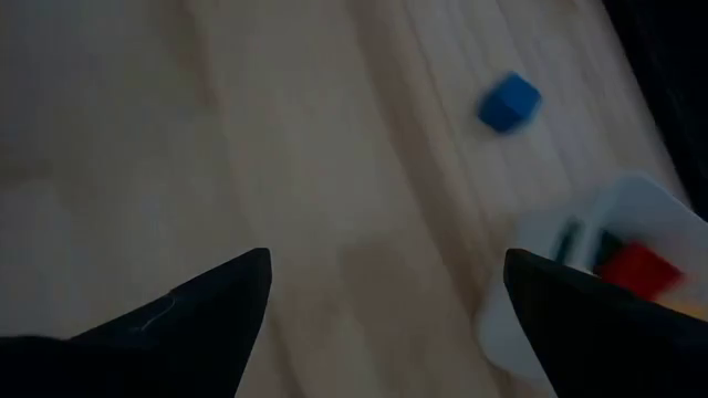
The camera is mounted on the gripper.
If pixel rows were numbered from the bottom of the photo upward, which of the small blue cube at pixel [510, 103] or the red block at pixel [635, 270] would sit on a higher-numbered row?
the small blue cube
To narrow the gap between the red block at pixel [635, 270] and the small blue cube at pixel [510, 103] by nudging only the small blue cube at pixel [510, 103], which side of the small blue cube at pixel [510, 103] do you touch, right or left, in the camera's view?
left
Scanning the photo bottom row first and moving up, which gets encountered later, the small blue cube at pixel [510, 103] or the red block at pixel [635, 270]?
the small blue cube
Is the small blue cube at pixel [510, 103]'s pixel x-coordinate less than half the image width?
no
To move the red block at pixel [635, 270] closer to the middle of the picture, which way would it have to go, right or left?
left
